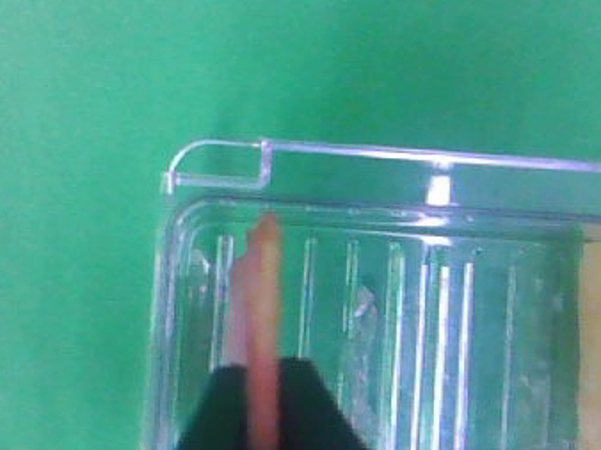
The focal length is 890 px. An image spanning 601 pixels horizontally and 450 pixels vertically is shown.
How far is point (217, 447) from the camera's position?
0.094 m

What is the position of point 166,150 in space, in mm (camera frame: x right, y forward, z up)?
(-34, 221, 19)

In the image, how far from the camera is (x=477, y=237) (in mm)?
236

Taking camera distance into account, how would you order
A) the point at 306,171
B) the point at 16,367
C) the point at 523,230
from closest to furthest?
1. the point at 306,171
2. the point at 16,367
3. the point at 523,230

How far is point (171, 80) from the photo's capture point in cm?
22.1

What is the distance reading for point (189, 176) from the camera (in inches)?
7.02

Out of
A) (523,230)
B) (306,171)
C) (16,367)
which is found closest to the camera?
(306,171)

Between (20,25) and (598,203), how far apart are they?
0.461ft

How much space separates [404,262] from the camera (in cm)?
23.3

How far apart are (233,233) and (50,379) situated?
5.8cm

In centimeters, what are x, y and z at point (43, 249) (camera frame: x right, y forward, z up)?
(-6.3, 21.6, -0.6)

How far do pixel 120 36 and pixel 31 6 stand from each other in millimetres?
23

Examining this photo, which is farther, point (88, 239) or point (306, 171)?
point (88, 239)

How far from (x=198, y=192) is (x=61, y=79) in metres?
0.060

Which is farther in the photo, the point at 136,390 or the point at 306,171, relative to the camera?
the point at 136,390

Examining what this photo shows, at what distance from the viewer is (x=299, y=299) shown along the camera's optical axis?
22.7 centimetres

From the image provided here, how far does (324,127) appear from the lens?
0.228 meters

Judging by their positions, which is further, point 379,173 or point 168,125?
point 168,125

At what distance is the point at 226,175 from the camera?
0.183 metres

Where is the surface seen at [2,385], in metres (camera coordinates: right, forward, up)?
(-0.073, 0.216, -0.039)

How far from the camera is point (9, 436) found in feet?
0.710

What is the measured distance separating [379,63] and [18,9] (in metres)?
0.092
